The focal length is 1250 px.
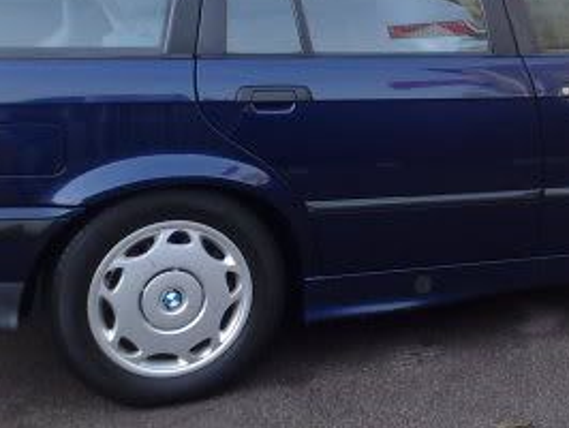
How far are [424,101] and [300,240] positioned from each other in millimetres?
583

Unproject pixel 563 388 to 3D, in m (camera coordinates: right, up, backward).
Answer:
(0.90, -0.56, -4.00)

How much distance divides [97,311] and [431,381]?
3.60 feet

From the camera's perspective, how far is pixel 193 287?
385 centimetres

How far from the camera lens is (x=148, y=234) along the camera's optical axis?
380 cm

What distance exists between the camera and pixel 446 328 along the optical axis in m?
4.53

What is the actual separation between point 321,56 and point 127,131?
2.09 feet

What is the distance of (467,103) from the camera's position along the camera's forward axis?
3907 mm

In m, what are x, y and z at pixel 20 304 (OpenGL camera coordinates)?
(-0.76, -0.26, -3.79)

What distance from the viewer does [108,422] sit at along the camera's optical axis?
3.89 m

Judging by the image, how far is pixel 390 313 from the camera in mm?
4517

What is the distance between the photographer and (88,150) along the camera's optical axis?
3674 mm

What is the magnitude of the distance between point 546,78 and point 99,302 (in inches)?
61.5

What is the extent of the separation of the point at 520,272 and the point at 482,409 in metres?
0.53

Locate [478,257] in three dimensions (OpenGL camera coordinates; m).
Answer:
(0.64, -0.15, -4.10)

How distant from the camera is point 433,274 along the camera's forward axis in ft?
13.4

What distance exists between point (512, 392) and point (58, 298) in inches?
56.5

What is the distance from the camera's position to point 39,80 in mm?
3636
